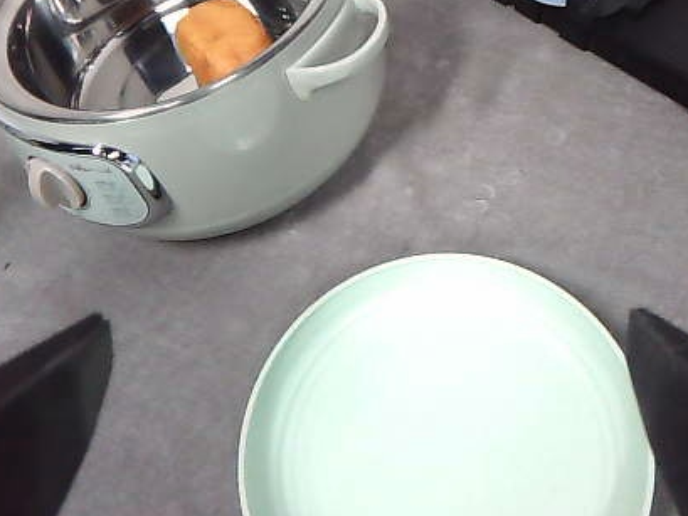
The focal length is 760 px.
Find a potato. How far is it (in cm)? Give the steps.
Location: (222, 39)
Edges: (183, 59), (252, 13)
Apparent size = √((252 - 183)² + (59 - 13)²) = 83 px
Actual size ≈ 5.3 cm
Distance from the camera = focal length · actual size / apparent size = 760 · 5.3 / 83 = 48.5 cm
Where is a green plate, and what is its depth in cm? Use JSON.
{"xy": [448, 417], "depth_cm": 38.9}
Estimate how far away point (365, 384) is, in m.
0.407
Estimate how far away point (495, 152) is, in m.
0.500
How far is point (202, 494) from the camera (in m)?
0.398
